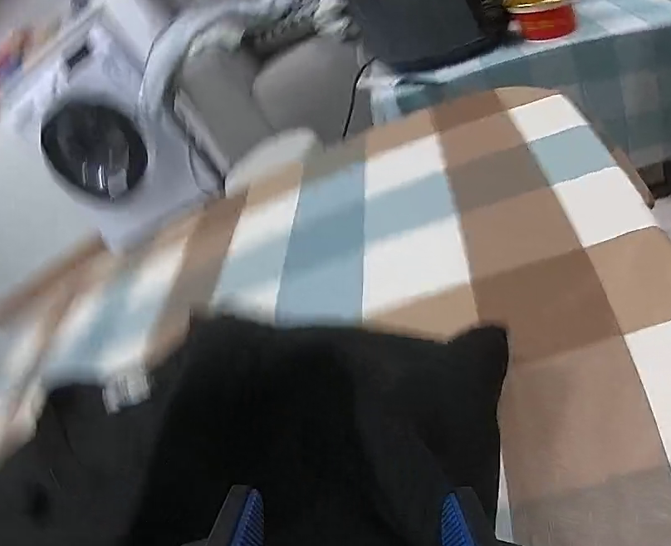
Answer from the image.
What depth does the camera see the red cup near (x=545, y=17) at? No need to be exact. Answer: approx. 77 cm
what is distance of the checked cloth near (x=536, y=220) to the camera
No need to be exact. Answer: approx. 29 cm
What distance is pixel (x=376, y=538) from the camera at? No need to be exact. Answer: approx. 17 cm
